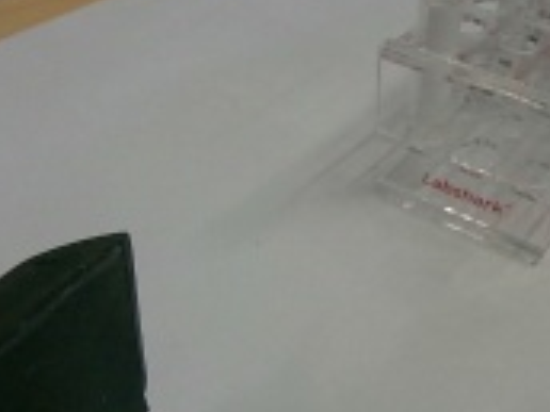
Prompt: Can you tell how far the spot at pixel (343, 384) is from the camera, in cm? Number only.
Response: 23.5

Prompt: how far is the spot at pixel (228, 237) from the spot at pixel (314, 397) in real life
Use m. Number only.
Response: 0.087

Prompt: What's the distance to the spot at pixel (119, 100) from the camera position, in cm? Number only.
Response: 38.0

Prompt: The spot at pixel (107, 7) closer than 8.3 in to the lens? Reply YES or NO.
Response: NO.

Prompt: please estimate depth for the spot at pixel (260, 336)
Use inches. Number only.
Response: 10.1

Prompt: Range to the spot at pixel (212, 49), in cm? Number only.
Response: 41.4

